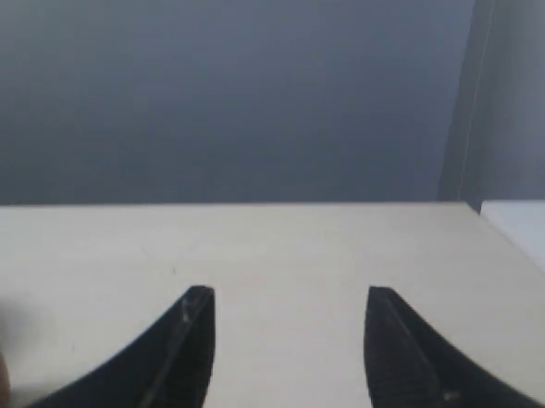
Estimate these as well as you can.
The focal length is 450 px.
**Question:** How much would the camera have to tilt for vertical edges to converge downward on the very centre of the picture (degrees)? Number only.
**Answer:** 65

